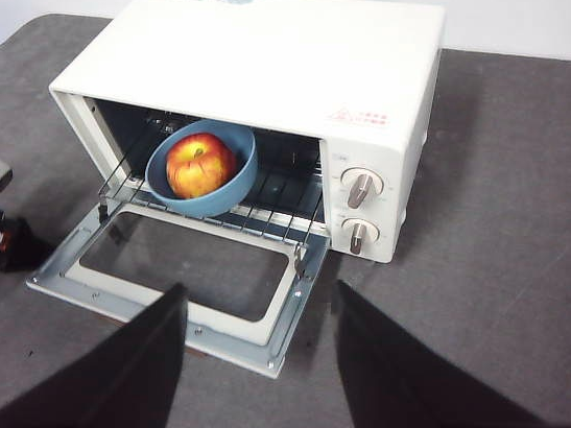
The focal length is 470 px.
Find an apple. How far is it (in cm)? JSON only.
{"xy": [196, 165], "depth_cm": 46.0}
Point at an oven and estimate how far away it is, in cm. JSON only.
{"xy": [311, 70], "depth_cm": 43.6}
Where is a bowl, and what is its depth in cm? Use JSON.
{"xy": [228, 191], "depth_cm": 44.2}
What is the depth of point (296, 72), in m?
0.437
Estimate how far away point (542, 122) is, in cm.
62.7
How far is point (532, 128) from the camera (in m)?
0.623
